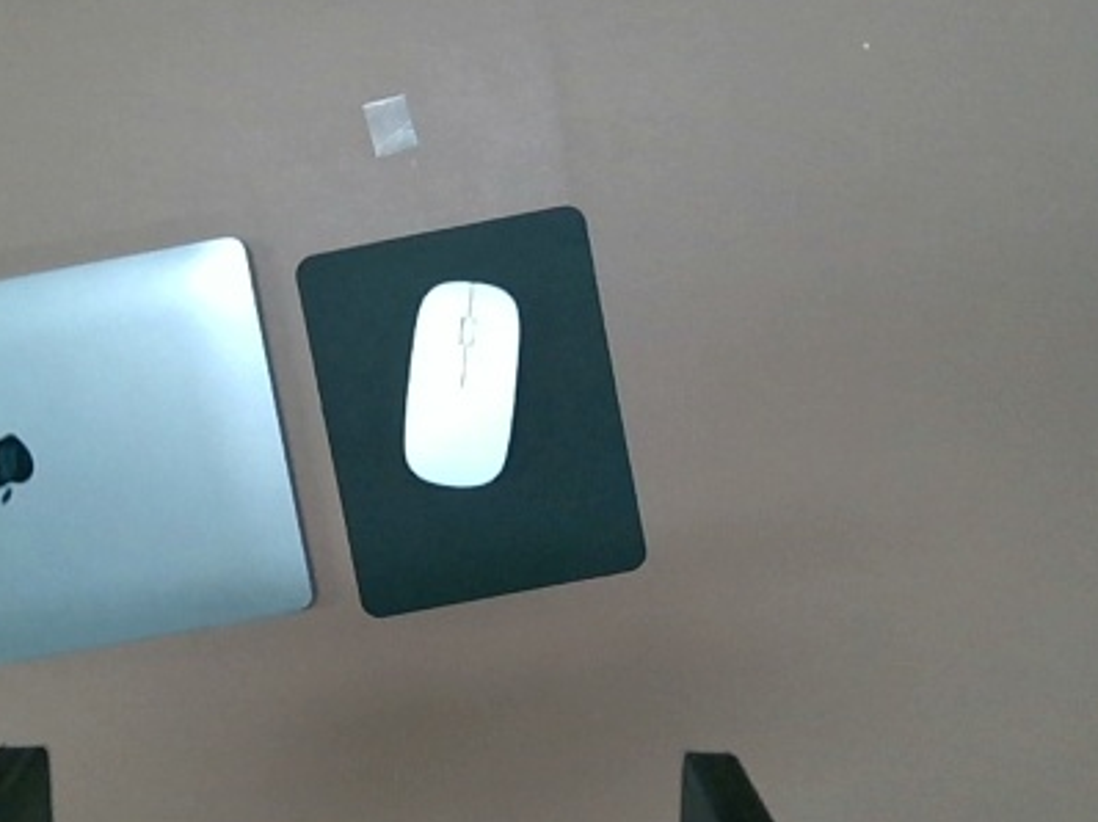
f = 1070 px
> Does hugging the left side of the frame give more or less clearance from the silver laptop than hugging the right side?
(a) more
(b) less
(b) less
> Which would need a smaller patch of clear table to be put down, the white mouse or the silver laptop?
(a) the silver laptop
(b) the white mouse
(b) the white mouse
> Compared with the right side of the image, does the left side show more or less of the silver laptop?
(a) more
(b) less
(a) more
> If the left arm grips the white mouse across its width and the right arm grips the silver laptop the same way, which arm's gripper is open narrower, right arm or left arm?
(a) left arm
(b) right arm
(a) left arm
> If the gripper ignored the item closer to the image's bottom edge, which of the white mouse or the silver laptop would it pick?
(a) the white mouse
(b) the silver laptop
(a) the white mouse
